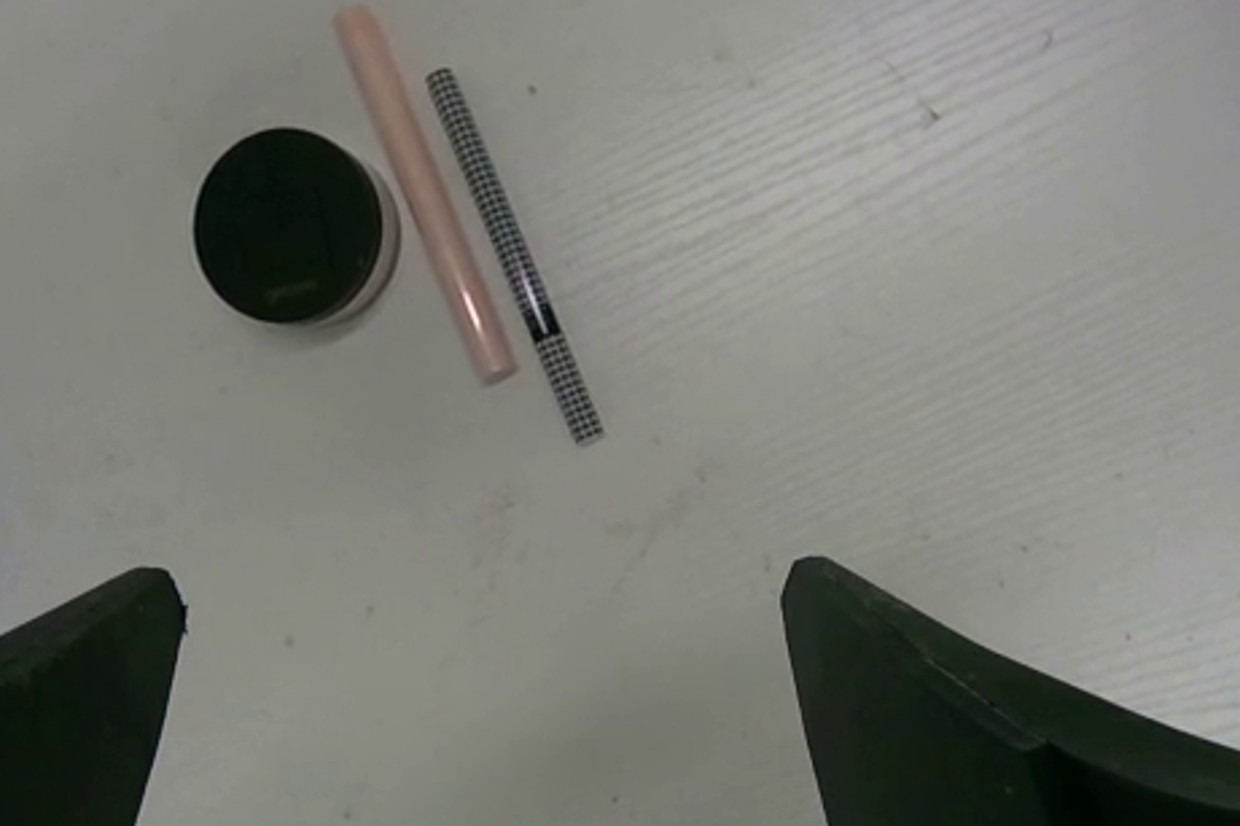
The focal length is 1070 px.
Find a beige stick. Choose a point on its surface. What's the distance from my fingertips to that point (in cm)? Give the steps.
Where the fingertips would meet: pixel (479, 584), depth ~ 14.9 cm
Beige stick: pixel (364, 41), depth ~ 34.7 cm
Forward = object depth - fingertip depth = 34.7 - 14.9 = 19.8 cm
Right of the fingertips ~ -4.5 cm
Down from the fingertips ~ -15.2 cm
Straight-line distance = sqrt(forward**2 + right**2 + down**2) = sqrt(19.8**2 + (-4.5)**2 + (-15.2)**2) = 25.4 cm
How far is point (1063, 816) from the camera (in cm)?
7.4
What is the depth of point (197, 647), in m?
0.377
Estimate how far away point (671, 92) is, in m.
0.332
